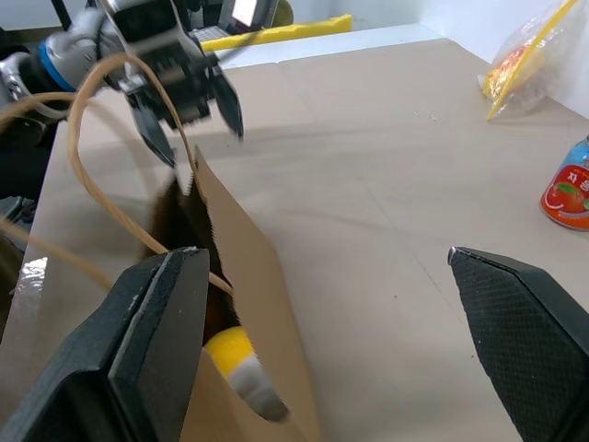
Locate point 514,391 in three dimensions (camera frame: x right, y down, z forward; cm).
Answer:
(4.7, 3.6, 7.5)

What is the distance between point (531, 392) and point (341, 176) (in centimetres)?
38.6

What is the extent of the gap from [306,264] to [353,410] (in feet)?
0.45

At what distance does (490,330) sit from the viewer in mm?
83

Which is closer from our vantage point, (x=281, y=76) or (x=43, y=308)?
(x=43, y=308)

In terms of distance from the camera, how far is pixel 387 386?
0.26 m

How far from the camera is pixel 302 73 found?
2.143 feet

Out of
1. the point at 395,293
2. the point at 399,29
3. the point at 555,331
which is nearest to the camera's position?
the point at 555,331

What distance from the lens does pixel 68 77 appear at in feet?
1.18

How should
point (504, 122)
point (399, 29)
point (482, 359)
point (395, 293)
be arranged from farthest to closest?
point (399, 29) > point (504, 122) > point (395, 293) > point (482, 359)

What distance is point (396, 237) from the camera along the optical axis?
372 millimetres

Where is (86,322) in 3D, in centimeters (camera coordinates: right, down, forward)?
(-3.6, 1.8, 6.4)

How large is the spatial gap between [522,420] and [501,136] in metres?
0.50

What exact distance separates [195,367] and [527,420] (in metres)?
0.07

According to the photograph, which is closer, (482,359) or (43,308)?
(482,359)

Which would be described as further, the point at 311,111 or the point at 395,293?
the point at 311,111

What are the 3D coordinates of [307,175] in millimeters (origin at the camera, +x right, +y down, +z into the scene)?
(23, -56, 446)

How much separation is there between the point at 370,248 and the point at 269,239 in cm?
10.2

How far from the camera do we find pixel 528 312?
0.229 feet

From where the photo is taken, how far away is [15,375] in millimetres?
292

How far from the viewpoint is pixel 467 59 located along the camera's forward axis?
0.67 meters

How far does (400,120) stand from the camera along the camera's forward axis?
1.737 ft
